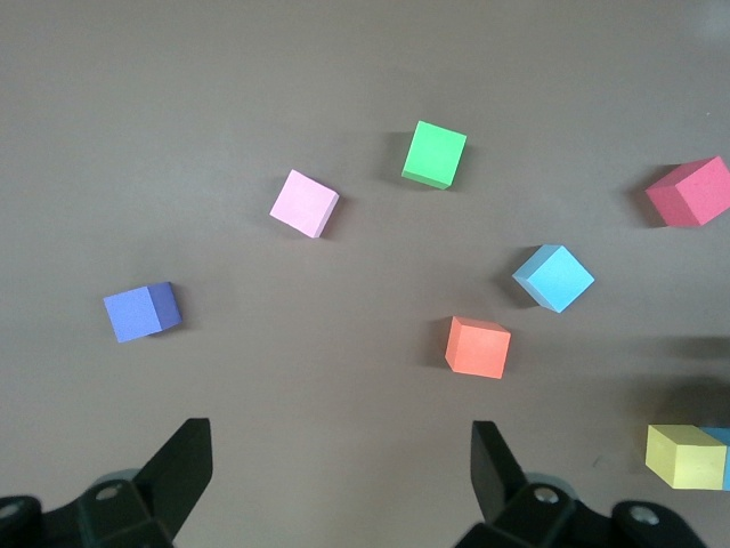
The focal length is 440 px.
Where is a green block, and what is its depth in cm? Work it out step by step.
Pixel: (437, 147)
Opposite edges: (425, 182), (443, 128)
Span in the image = √((443 − 425)² + (182 − 128)²) = 57 px
Physical span ≈ 6.6 cm
Depth = focal length × physical span ÷ span in the image = 440 × 6.6 ÷ 57 = 50.9 cm
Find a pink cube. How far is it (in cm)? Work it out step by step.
Pixel: (305, 202)
Opposite edges: (281, 193), (329, 217)
Span in the image = √((329 − 281)² + (217 − 193)²) = 54 px
Physical span ≈ 6.5 cm
Depth = focal length × physical span ÷ span in the image = 440 × 6.5 ÷ 54 = 53.0 cm
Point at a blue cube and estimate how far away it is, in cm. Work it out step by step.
Pixel: (553, 276)
Opposite edges: (533, 256), (575, 298)
Span in the image = √((575 − 533)² + (298 − 256)²) = 59 px
Physical span ≈ 7.4 cm
Depth = focal length × physical span ÷ span in the image = 440 × 7.4 ÷ 59 = 55.2 cm
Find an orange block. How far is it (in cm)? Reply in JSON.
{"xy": [477, 347], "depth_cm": 55.0}
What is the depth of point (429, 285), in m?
0.60
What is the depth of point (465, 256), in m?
0.60
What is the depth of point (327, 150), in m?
0.59
